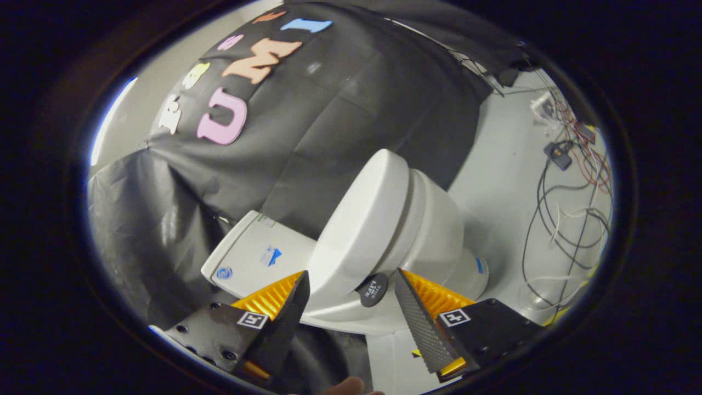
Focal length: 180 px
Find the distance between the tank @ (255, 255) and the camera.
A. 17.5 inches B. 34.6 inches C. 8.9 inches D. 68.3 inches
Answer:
A. 17.5 inches
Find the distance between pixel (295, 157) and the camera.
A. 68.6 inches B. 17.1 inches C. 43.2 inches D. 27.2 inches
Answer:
D. 27.2 inches
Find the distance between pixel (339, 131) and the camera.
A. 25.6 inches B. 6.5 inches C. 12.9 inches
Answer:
A. 25.6 inches
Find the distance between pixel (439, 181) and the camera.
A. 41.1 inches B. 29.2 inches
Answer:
B. 29.2 inches
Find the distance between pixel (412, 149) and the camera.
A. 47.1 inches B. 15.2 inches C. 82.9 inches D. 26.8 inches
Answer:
D. 26.8 inches
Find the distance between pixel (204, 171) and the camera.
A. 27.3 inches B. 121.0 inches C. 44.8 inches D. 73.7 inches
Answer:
A. 27.3 inches
